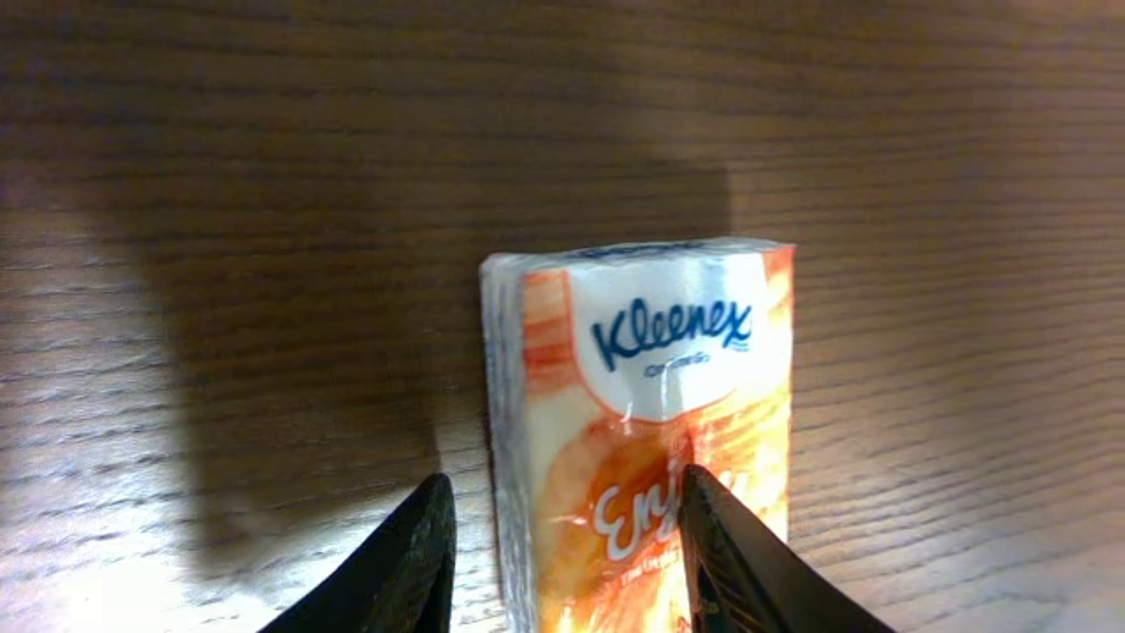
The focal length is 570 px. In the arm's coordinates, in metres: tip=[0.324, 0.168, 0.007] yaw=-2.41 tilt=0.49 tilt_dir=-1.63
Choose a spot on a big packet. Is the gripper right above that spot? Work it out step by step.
Big packet: at (638, 331)
Going straight down, the gripper lands at: (556, 523)
Gap right in the image ≈ 0.010 m
Gap up in the image ≈ 0.033 m
Image right, in the arm's axes = (cos(yaw), sin(yaw)) = (cos(-2.41), sin(-2.41)) = (-0.744, -0.668)
Image up, in the arm's axes = (-sin(yaw), cos(yaw)) = (0.668, -0.744)
Move = gap right · image right + gap up · image up = 0.010 · (-0.744, -0.668) + 0.033 · (0.668, -0.744) = (0.015, -0.031) m
Goal = tip + move = (0.324, 0.168) + (0.015, -0.031) = (0.339, 0.137) m
Length of the move = √(0.015² + (-0.031)²) = 0.034 m
Lined up (within 0.02 m)? 0.034 ≥ 0.02, so no
